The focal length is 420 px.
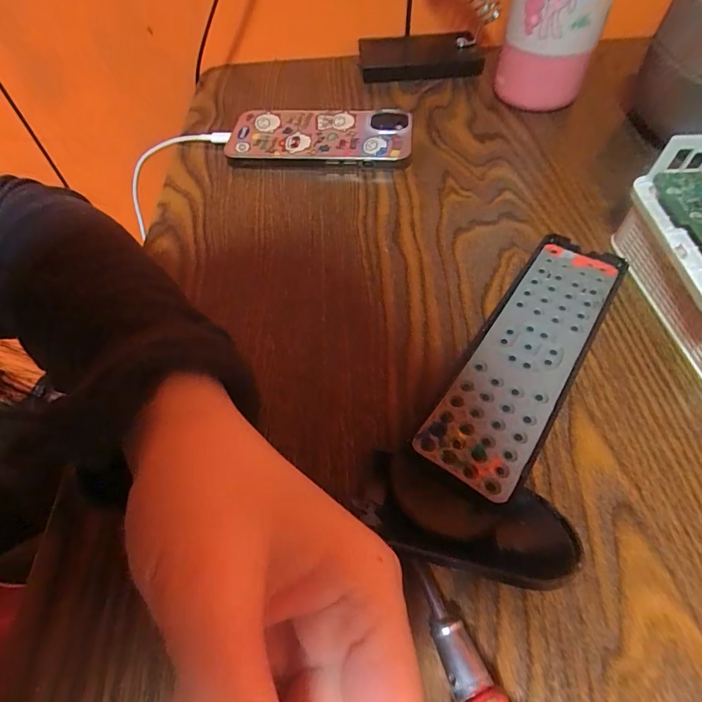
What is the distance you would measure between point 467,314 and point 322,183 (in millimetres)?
155

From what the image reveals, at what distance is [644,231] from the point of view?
8.99 inches

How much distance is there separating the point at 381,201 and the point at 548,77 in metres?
0.178

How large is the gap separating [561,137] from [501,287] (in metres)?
0.187

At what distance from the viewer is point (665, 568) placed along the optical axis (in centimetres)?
15.9

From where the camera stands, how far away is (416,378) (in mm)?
209

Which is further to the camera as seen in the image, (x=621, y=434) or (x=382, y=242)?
(x=382, y=242)

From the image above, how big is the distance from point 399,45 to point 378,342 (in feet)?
1.067

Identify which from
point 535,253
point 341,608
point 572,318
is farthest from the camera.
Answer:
point 535,253

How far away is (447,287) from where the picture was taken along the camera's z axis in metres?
0.241

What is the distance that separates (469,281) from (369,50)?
28.2cm

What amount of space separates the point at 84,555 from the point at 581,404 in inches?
9.02

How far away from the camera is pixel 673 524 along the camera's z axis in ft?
0.551

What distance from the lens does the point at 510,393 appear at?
0.193 meters

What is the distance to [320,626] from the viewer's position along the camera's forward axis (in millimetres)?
101

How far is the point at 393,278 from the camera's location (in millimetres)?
250

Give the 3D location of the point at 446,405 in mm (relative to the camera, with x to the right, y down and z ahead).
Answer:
(43, 24, 188)

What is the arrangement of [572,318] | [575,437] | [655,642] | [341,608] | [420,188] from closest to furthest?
[341,608]
[655,642]
[575,437]
[572,318]
[420,188]

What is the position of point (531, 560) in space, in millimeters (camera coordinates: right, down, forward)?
(60, 69, 138)

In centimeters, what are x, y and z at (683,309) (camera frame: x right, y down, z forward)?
(16.6, -2.1, 20.9)

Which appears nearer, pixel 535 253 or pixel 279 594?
pixel 279 594

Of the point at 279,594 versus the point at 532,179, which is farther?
the point at 532,179

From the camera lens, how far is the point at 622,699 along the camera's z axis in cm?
13.9
